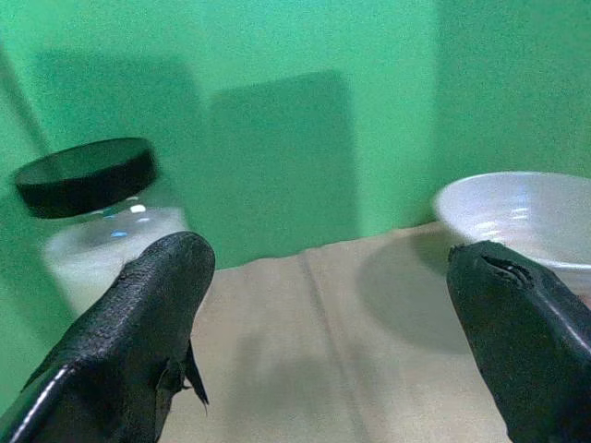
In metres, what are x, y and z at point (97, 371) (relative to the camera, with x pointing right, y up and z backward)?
(-0.031, -0.023, -0.057)

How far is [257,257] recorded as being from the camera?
0.38 meters

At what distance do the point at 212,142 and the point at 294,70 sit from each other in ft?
0.30

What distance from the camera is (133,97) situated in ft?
0.97

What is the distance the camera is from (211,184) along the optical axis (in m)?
0.34

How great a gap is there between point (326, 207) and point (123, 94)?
0.660ft

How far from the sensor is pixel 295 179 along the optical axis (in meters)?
0.35

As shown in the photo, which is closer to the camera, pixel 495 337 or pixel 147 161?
pixel 495 337

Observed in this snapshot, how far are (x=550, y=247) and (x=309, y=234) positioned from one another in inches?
8.56

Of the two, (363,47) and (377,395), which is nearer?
(377,395)

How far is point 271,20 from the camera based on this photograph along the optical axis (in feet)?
0.94

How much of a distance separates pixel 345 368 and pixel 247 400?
69mm

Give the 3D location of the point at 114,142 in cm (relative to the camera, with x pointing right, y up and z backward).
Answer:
(-14.0, 6.0, -28.6)

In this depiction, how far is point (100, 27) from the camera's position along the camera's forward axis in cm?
27.0

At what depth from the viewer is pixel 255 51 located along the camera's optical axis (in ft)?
0.97

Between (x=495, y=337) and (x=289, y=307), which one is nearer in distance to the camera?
(x=495, y=337)

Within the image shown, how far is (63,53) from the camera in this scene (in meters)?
0.27

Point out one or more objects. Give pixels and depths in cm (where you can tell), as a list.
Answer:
- matt black lid [86, 174]
- jar [97, 227]: 23.3 cm
